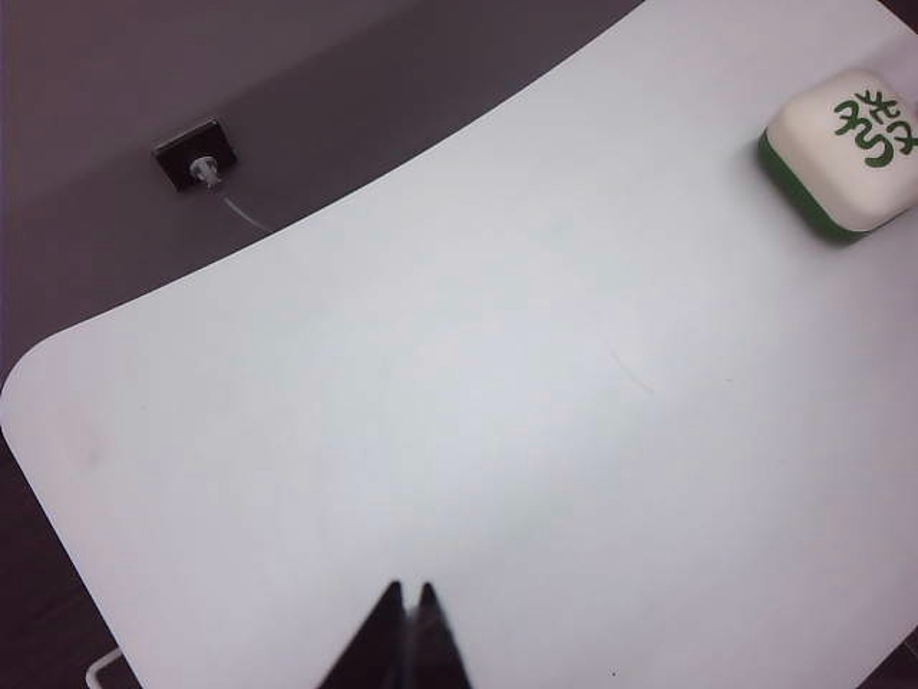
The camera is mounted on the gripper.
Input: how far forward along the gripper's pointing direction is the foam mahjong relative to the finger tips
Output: About 37.2 centimeters, forward only.
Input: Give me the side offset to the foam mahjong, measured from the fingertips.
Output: From here, 25.0 centimeters right.
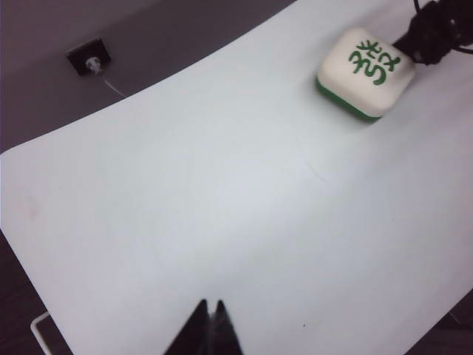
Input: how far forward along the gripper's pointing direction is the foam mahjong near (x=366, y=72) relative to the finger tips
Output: About 36.5 centimeters, forward only.
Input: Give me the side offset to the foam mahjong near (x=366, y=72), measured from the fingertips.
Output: From here, 15.8 centimeters right.
